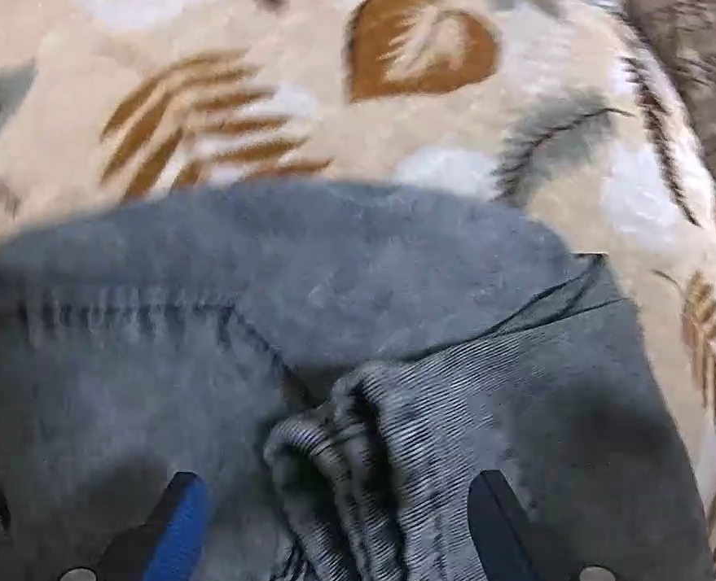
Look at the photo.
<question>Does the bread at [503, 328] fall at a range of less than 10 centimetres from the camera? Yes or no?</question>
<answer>not in this picture</answer>
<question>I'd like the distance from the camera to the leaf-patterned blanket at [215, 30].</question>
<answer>25.0 centimetres</answer>
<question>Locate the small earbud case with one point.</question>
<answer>not in frame</answer>
